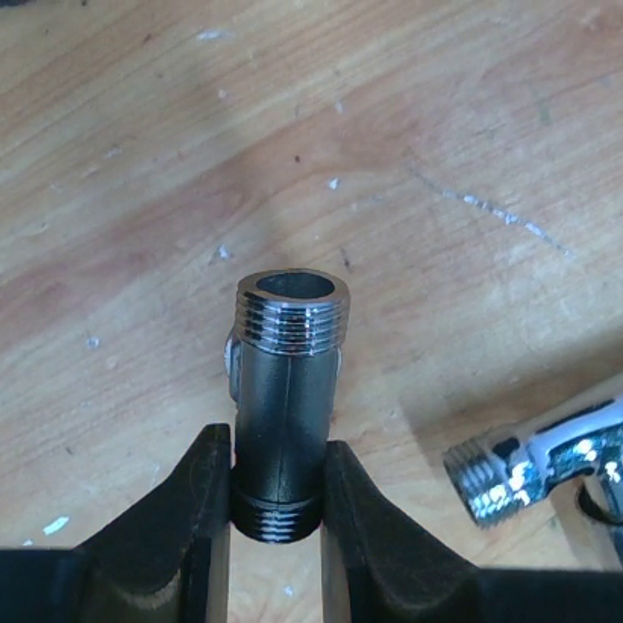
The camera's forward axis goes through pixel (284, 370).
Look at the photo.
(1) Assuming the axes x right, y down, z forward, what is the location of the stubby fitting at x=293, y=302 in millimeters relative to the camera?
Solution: 1, -11, 108
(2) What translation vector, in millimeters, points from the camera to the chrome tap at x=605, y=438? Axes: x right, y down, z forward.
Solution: 68, 14, 138
